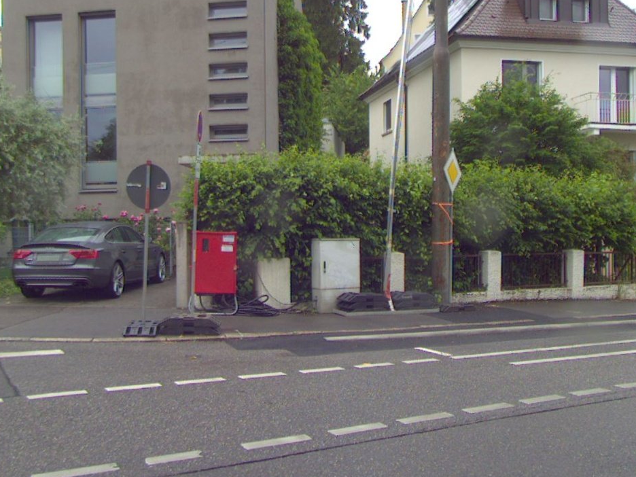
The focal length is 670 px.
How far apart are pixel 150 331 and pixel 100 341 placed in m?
0.79

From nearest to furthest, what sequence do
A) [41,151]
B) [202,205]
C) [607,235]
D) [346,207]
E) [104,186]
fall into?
[202,205] < [346,207] < [41,151] < [607,235] < [104,186]

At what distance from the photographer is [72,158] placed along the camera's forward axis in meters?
15.8

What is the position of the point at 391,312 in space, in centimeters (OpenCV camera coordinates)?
(119, 116, 1108)

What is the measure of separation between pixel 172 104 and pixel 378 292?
9835 mm

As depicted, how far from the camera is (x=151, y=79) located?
18.6 meters

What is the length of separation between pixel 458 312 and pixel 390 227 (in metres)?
2.30

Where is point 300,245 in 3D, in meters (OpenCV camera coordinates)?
(-0.31, 0.12, 11.64)

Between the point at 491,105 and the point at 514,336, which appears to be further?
the point at 491,105

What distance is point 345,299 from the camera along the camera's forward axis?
1119cm

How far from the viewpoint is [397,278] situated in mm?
12558

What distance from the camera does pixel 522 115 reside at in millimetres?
18775

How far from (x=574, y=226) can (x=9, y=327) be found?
11.5 meters

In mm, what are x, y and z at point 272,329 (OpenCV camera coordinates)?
(-644, 1202, 9191)

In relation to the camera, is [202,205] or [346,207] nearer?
[202,205]

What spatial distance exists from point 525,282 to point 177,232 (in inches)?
302

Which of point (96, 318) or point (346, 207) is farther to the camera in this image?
point (346, 207)

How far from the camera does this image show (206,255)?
34.8 feet

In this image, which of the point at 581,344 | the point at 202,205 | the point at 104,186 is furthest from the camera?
the point at 104,186

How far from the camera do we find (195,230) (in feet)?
34.7

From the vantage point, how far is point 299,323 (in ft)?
31.7

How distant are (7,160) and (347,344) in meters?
10.2

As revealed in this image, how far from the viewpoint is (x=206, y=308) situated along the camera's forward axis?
29.9 ft
